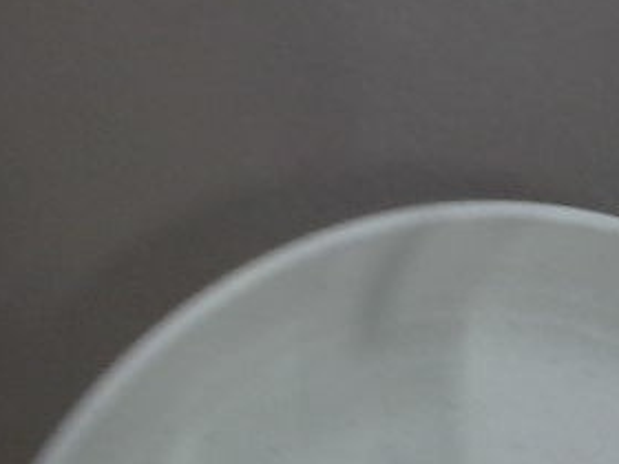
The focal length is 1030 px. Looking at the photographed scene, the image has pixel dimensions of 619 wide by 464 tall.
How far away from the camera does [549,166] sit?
0.722ft

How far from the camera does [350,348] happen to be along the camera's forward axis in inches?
7.85

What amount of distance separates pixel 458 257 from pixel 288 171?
1.57 inches

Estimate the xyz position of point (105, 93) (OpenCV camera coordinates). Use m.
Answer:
(-0.042, -0.028, 0.211)

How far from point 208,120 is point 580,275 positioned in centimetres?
8.2

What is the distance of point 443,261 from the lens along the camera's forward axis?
0.657ft

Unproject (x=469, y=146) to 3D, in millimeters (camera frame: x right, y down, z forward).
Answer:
(34, -18, 219)

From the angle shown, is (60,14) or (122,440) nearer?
(122,440)

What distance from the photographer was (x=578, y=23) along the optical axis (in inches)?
8.91

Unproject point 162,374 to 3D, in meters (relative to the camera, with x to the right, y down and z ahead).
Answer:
(-0.026, 0.026, 0.189)

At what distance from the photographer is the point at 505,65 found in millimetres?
223

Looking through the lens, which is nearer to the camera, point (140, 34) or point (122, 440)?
point (122, 440)

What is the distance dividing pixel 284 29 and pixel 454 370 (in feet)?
0.260

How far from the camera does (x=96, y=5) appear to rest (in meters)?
0.214

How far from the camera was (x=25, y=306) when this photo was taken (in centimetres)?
20.3

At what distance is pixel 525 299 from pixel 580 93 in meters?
0.051

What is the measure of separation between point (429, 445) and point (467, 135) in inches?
2.55

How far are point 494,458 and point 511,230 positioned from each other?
45 millimetres

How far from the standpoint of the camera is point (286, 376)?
0.197 metres

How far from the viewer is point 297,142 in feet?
0.703

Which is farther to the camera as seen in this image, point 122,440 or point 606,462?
point 606,462
